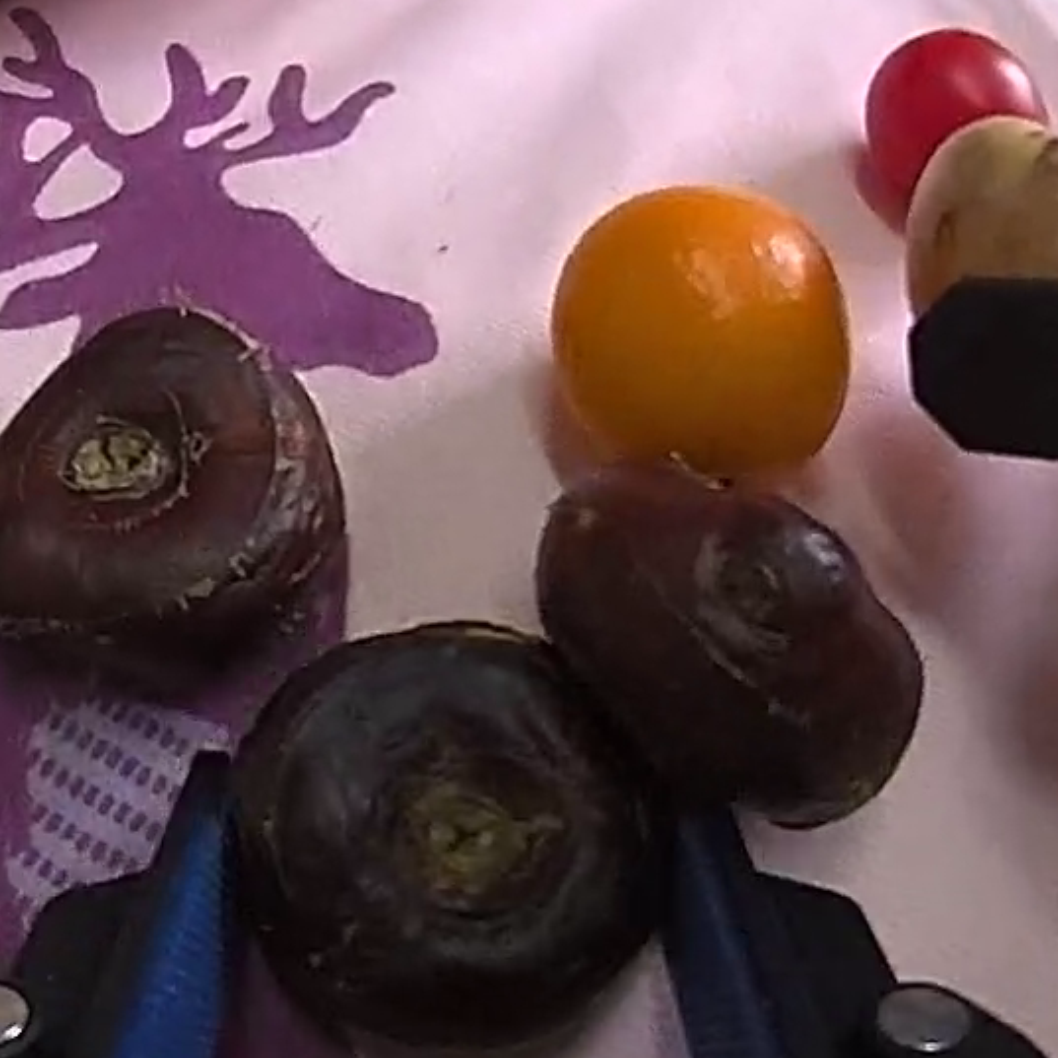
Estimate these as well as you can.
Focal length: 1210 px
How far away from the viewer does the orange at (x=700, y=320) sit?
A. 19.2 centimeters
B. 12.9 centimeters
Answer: B
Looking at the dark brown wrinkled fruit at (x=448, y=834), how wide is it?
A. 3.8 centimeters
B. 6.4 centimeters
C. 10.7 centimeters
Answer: A
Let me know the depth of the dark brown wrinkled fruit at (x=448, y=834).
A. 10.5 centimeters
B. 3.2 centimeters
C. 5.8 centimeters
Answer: A
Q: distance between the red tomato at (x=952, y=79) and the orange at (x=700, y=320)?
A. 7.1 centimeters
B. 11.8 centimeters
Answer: A
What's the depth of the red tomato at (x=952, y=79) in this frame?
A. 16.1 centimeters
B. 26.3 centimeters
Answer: A
